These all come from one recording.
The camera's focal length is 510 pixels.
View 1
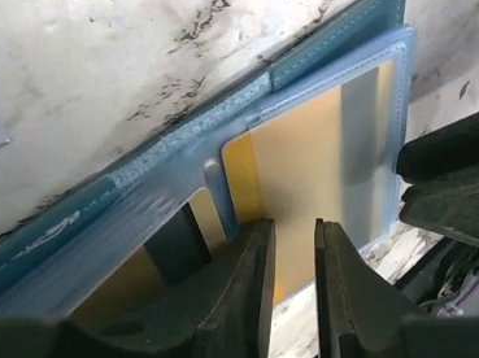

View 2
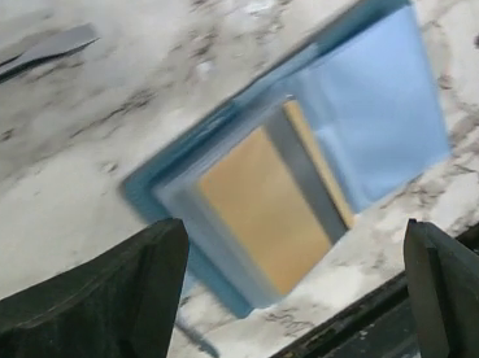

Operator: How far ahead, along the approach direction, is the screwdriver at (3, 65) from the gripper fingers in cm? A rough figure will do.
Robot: 3
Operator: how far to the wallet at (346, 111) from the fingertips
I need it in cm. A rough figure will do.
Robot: 10
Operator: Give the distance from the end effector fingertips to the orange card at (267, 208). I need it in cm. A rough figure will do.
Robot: 8
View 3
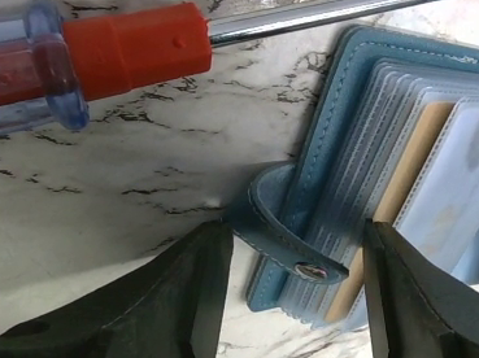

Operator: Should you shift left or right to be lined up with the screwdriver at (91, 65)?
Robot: left
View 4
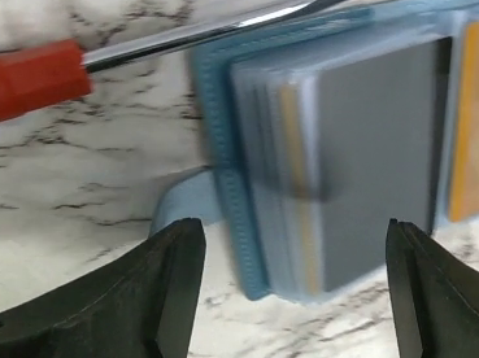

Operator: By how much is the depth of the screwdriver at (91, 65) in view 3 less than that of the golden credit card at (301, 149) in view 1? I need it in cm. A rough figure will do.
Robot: 5
